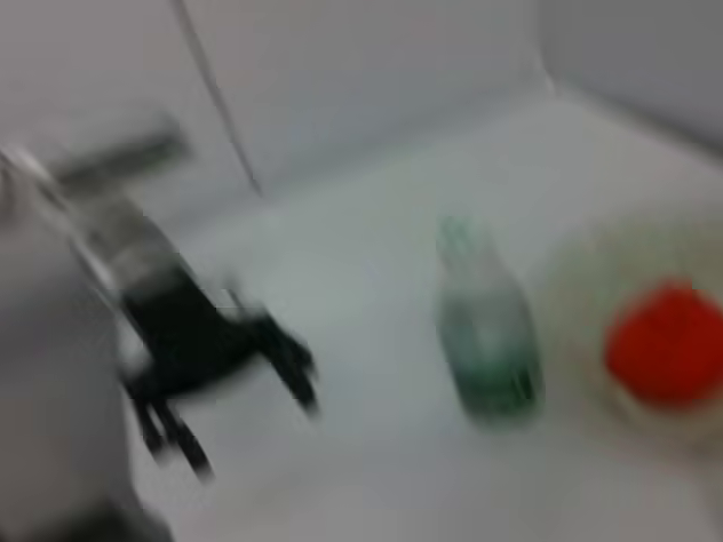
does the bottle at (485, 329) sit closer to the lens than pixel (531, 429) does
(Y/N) Y
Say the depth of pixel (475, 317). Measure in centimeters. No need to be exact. around 42 centimeters
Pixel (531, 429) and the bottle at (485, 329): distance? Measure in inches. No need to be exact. around 4 inches
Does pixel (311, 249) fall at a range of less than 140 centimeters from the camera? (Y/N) Y
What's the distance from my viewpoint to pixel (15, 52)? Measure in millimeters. around 699 millimeters
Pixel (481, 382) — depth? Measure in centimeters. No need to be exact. around 42 centimeters
